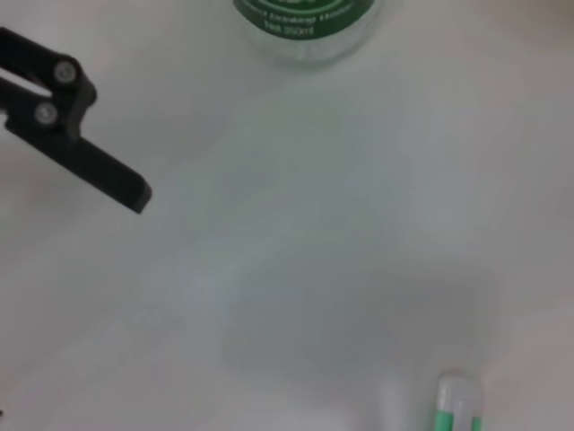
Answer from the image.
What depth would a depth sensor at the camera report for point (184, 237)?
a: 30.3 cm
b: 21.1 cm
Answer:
b
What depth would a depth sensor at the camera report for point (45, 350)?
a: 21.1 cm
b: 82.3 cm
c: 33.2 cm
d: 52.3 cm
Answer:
a
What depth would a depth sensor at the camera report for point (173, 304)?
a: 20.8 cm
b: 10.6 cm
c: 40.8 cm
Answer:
a
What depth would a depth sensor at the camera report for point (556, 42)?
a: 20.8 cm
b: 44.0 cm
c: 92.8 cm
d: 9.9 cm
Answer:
a
